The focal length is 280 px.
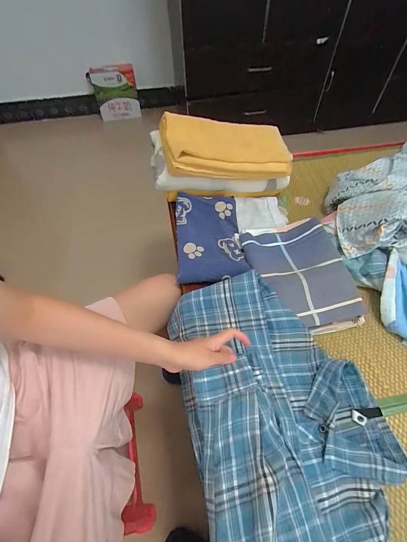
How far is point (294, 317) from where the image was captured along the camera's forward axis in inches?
20.50

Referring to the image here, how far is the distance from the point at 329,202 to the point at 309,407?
517mm

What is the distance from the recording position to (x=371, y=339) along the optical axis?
55.5cm

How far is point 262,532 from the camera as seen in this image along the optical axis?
0.305 m

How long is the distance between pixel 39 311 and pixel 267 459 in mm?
367

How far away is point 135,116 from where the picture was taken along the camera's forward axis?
5.947 ft

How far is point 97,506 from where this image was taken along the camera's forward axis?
1.181 ft

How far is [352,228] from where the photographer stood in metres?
0.623

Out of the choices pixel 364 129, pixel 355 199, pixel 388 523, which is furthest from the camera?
pixel 364 129

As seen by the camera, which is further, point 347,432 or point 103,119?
point 103,119

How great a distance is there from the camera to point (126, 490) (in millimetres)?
412

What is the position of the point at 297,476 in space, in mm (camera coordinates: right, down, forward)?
(131, 287, 371)

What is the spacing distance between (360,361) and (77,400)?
1.683ft

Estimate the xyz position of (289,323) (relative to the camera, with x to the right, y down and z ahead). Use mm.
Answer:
(163, 100, 519)

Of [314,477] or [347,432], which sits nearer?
[314,477]

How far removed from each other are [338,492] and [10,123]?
2574 millimetres

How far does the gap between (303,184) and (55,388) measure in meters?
0.875

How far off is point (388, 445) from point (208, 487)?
0.300 m

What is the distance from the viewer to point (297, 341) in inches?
20.49

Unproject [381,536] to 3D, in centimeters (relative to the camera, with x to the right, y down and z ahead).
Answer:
(24.6, 36.6, 36.3)

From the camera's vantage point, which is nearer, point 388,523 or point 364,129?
point 388,523

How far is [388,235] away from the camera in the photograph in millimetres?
569

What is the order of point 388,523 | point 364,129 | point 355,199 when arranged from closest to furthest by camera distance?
point 388,523
point 355,199
point 364,129
